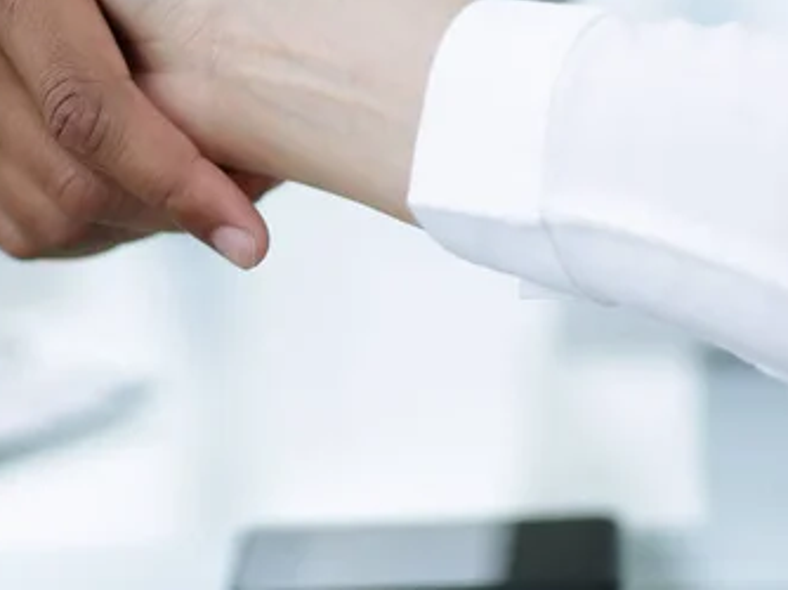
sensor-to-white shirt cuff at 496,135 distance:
29.4 in
